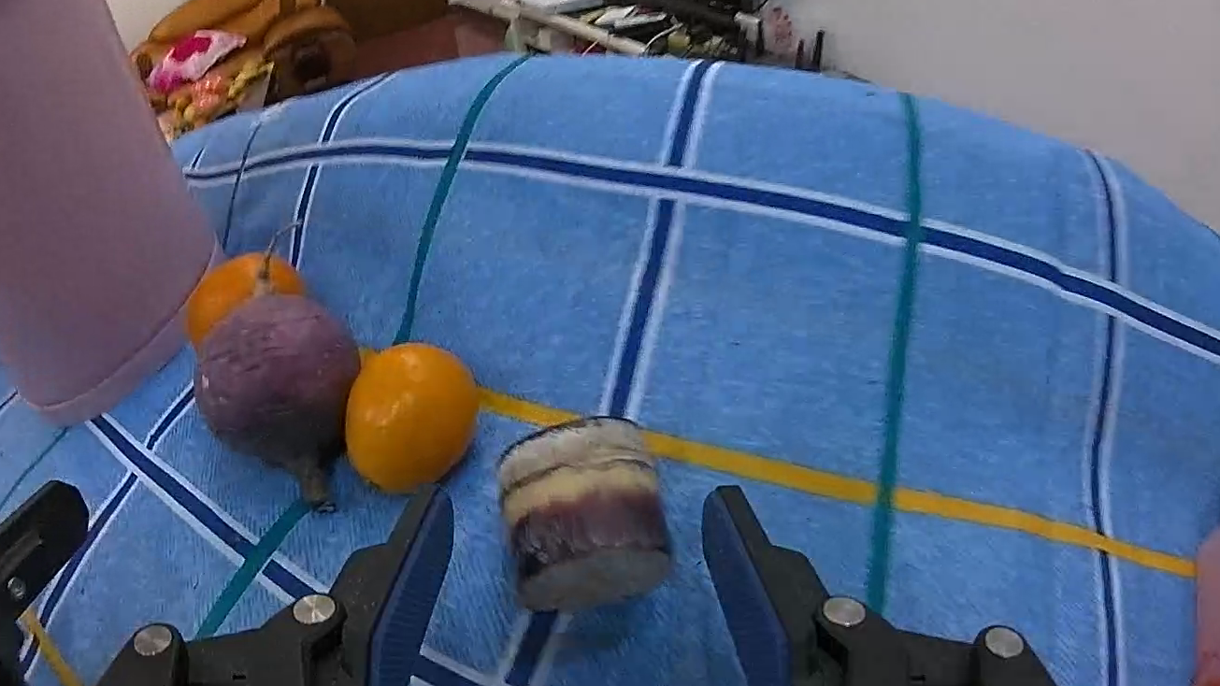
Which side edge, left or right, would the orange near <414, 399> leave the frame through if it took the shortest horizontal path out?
left
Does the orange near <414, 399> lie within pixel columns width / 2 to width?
no
